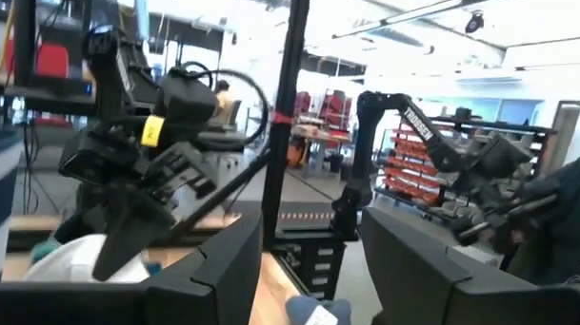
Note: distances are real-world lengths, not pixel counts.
Give me the direct distance from point 377,201 to point 100,312. Tell me briefly. Answer: It's about 4.452 metres.
For this image, determine the depth of point 292,204. Tell me briefly. Answer: 3.651 metres.
point 382,58 or point 91,179 nearer to camera
Tell me briefly. Answer: Closer: point 91,179
Looking at this photo, is point 176,90 farther from the camera than point 100,312? True or false? Answer: true
quick check: point 167,270 or point 377,201 closer to cam? Tell me briefly. Answer: point 167,270
Distance, point 382,58 to point 91,179? Tell me briefly. Answer: The distance is about 5.988 metres.
Can you measure point 292,204 to point 167,270? Tell me briefly. Answer: Best guess: 3.622 metres.
